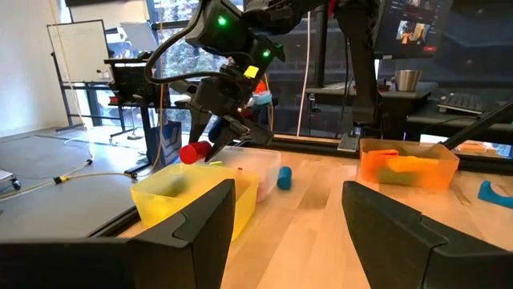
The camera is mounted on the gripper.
length estimate for the red block	2.1 inches
measured depth of the red block	15.5 inches
width across the red block	1.2 inches
